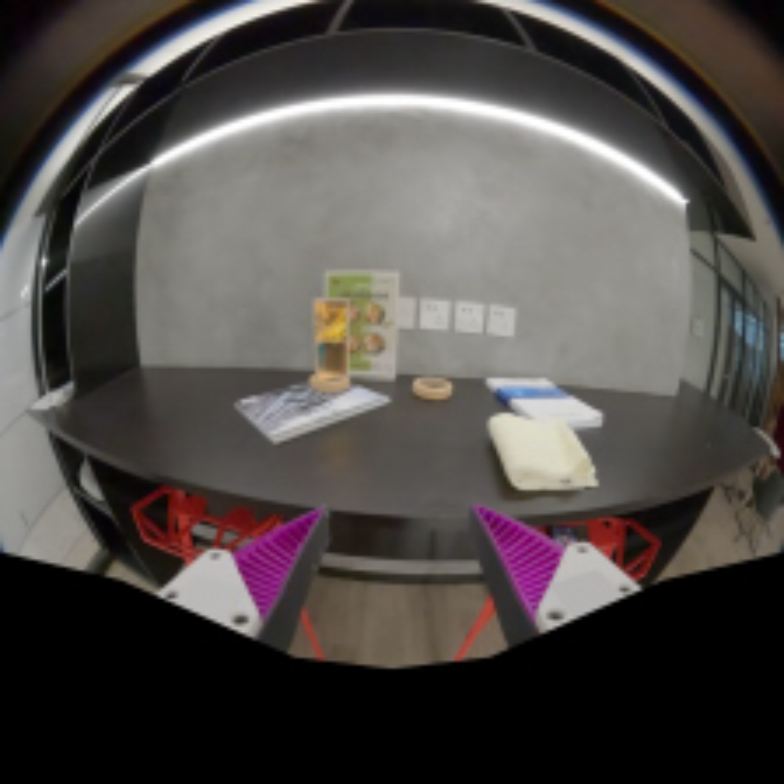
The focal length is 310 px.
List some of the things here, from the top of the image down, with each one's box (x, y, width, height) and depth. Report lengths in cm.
- white wall socket: [420, 298, 32, 31], 87.0 cm
- white wall socket: [399, 298, 17, 31], 86.8 cm
- wooden display stand: [308, 298, 42, 94], 69.9 cm
- white wall socket: [455, 301, 31, 31], 86.7 cm
- white wall socket: [486, 304, 32, 32], 86.5 cm
- round wooden coaster: [308, 374, 42, 18], 73.8 cm
- blue and white book: [486, 378, 116, 52], 74.4 cm
- round wooden coaster: [413, 378, 39, 24], 75.3 cm
- magazine: [234, 385, 154, 59], 64.0 cm
- cream cloth pouch: [486, 413, 112, 77], 46.8 cm
- red metal chair: [130, 486, 196, 176], 65.1 cm
- red metal chair: [560, 518, 102, 63], 61.6 cm
- red metal chair: [455, 595, 42, 67], 66.6 cm

